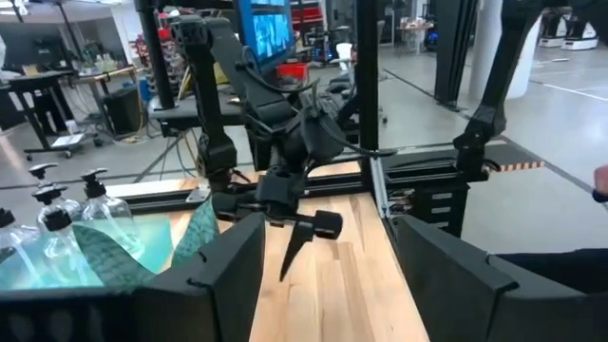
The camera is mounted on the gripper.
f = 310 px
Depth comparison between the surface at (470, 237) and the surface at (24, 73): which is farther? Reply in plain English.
From the camera's viewpoint, the farther of the surface at (470, 237) and the surface at (24, 73) is the surface at (24, 73).
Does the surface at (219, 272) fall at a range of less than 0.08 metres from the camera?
Yes.
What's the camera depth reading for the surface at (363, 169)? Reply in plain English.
The distance between the camera and the surface at (363, 169) comes out to 0.685 metres.
